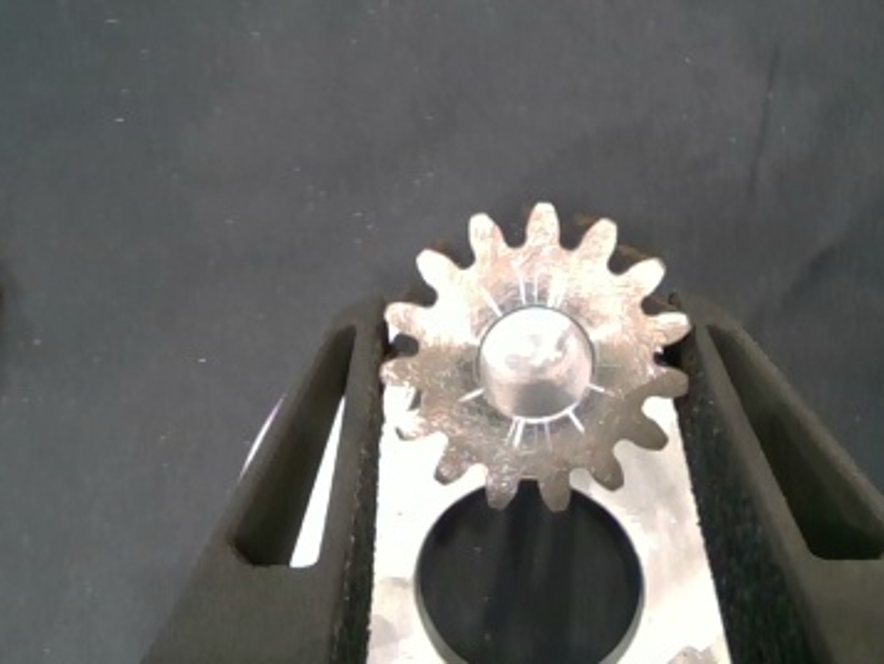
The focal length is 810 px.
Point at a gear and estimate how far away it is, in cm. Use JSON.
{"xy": [533, 375], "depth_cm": 11.0}
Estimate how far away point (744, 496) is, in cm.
8.9
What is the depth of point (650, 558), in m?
0.17
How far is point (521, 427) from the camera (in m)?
0.11
